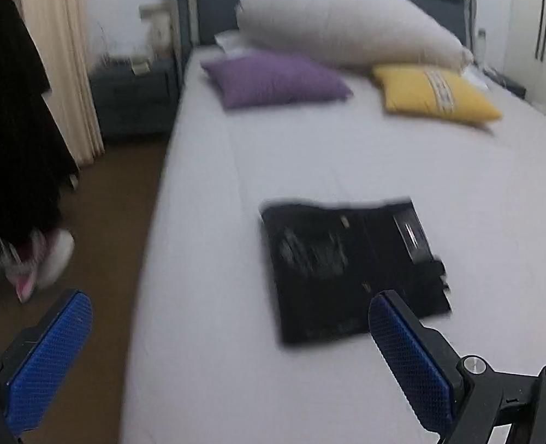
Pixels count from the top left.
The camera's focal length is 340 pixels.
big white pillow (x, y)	(344, 22)
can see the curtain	Yes.
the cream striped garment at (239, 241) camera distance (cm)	Cream striped garment not found.
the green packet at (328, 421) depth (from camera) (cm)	Green packet not found.
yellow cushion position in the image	(434, 95)
